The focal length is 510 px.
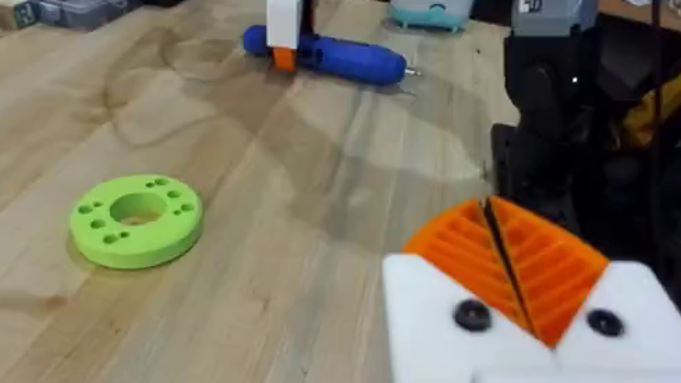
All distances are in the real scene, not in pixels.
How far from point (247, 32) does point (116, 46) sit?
0.513 ft

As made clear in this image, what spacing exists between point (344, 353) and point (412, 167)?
0.23 metres

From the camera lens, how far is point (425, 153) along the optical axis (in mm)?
521

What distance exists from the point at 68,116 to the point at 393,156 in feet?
1.03

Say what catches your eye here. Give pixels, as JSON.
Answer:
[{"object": "green ring-shaped disc", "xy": [137, 220]}]

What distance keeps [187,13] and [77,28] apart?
0.15m

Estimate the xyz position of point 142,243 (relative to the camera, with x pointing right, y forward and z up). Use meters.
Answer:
(-0.133, 0.349, -0.035)

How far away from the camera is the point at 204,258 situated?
1.216 ft

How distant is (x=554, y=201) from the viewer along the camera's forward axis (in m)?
0.45

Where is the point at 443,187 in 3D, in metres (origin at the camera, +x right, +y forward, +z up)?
(0.098, 0.478, 0.004)

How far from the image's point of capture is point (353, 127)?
21.41 inches

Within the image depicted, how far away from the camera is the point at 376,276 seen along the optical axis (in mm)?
376

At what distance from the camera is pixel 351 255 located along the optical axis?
0.39m

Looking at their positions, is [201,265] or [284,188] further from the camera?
[284,188]

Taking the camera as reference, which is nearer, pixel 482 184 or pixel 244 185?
pixel 244 185

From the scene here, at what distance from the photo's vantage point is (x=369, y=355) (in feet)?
1.05

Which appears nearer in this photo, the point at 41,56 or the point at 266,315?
the point at 266,315

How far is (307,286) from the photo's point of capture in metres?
0.36
